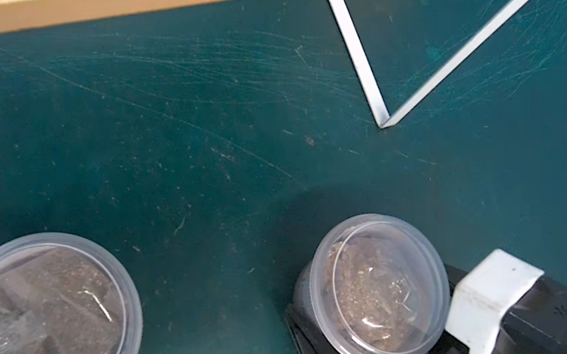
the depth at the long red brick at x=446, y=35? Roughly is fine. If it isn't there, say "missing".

missing

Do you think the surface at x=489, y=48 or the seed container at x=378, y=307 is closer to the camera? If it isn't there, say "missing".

From the camera's viewpoint, the closer of the surface at x=489, y=48 and the seed container at x=378, y=307 is the seed container at x=378, y=307.

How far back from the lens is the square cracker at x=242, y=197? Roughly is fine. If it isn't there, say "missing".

missing

